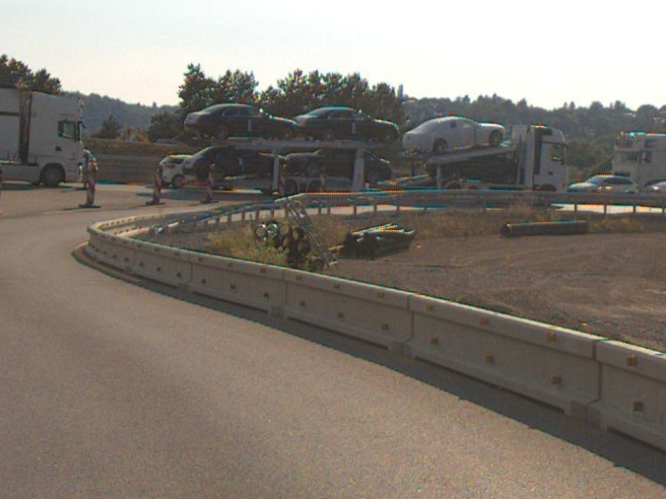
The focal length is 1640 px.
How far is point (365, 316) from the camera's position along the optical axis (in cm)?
1561

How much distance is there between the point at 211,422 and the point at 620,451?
2.58 m

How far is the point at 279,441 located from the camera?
9.62 meters

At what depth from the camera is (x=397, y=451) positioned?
9168 mm

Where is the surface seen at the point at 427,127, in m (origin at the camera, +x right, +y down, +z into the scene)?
(4.58, -5.62, 78.82)

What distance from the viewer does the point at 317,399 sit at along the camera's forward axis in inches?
434

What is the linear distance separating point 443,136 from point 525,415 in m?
68.6

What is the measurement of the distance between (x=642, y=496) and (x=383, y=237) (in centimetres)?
4610

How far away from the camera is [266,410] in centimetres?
1078

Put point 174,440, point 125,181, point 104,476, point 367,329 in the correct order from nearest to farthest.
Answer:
point 104,476, point 174,440, point 367,329, point 125,181

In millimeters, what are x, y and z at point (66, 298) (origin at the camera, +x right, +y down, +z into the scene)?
(-3245, 565, 20037)

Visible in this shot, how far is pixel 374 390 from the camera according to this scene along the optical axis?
1174 centimetres

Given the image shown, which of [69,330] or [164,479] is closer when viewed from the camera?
[164,479]

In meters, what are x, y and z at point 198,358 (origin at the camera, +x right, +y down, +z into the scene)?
(-1.13, 0.87, 13.81)

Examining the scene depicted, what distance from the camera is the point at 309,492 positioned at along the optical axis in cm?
799

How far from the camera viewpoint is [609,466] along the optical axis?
28.7 feet

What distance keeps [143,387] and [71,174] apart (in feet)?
194

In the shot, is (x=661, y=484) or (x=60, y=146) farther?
(x=60, y=146)

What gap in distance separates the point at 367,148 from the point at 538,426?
219 ft

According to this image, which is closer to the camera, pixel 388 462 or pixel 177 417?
pixel 388 462

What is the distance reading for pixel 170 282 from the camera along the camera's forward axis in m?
22.9

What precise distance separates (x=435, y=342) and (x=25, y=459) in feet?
16.6

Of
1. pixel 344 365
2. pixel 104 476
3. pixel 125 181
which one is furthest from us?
pixel 125 181
